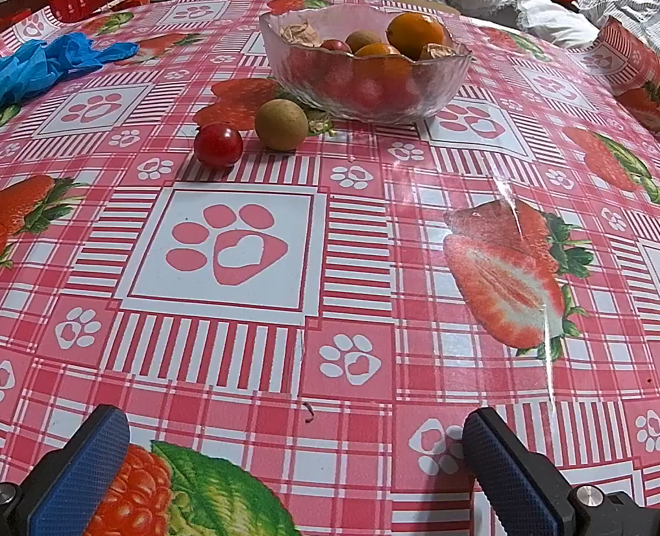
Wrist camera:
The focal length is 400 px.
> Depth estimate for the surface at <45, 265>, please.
about 0.140 metres
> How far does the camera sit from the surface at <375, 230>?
about 0.165 metres
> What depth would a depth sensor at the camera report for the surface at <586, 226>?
about 0.183 metres
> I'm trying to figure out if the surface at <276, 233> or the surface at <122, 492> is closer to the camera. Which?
the surface at <122, 492>
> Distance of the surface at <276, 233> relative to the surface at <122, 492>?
about 0.111 metres
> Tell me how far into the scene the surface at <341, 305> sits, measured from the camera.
about 0.139 metres
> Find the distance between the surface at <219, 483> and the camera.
about 0.097 metres
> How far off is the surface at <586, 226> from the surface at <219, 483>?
about 0.208 metres
